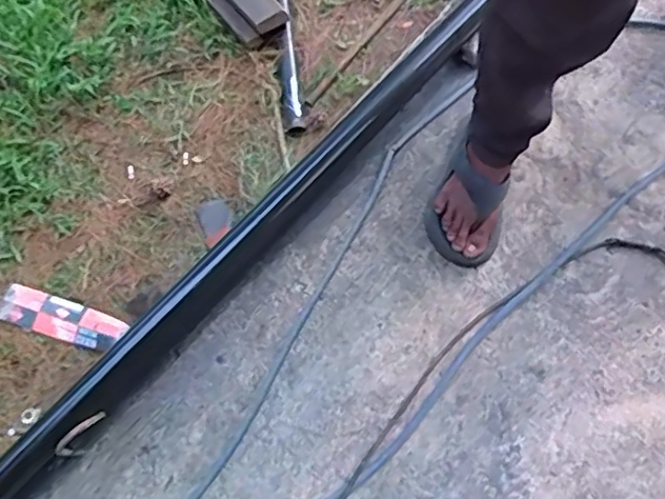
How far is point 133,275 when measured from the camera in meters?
1.43

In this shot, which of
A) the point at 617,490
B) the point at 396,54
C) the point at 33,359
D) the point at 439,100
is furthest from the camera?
the point at 396,54

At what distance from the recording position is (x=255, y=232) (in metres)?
0.86

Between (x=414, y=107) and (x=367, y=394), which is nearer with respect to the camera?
(x=367, y=394)

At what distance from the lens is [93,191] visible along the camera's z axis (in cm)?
148.9

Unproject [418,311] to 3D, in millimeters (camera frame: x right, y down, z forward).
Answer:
(126, 90, 901)

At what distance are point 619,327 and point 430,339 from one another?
277 mm

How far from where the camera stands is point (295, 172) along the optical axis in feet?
2.87

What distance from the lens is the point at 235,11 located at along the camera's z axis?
5.253ft

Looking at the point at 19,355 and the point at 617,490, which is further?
the point at 19,355

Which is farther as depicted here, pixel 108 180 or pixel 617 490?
pixel 108 180

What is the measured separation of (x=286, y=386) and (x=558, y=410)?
0.38 meters

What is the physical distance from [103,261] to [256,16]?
2.406 feet

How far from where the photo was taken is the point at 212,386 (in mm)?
883

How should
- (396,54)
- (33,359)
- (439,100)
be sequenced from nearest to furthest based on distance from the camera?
(439,100) → (33,359) → (396,54)

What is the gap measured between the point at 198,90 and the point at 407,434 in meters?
1.05

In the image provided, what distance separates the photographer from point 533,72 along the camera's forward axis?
61.7 centimetres

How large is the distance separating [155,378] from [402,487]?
376 mm

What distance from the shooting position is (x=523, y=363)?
88.6 cm

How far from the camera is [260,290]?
91.6 centimetres

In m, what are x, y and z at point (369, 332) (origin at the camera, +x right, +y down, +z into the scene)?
(0.054, 0.120, 0.897)

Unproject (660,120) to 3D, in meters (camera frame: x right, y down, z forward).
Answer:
(0.533, -0.209, 0.981)

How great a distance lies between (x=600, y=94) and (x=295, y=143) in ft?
2.38
